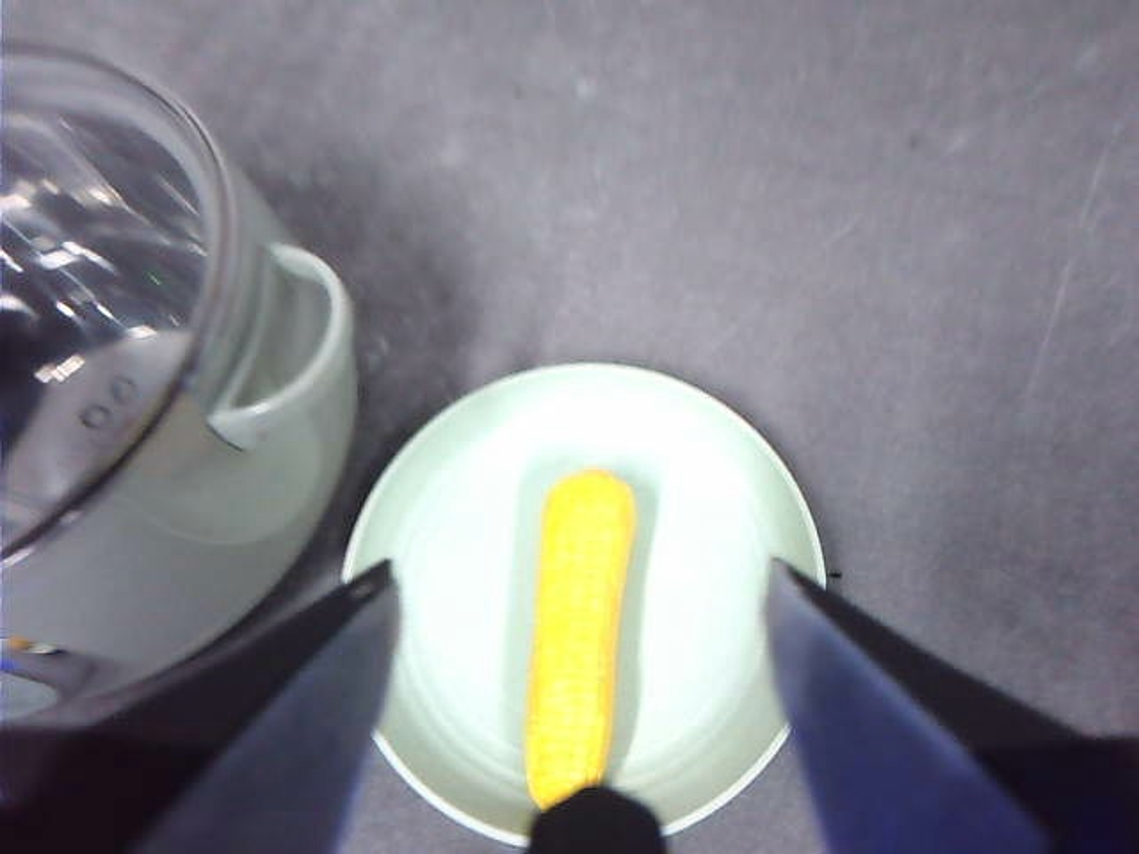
- physical length of the corn seen at (591,511) (centimetres): 13
- the corn seen at (591,511) aperture needed (centimetres): 3
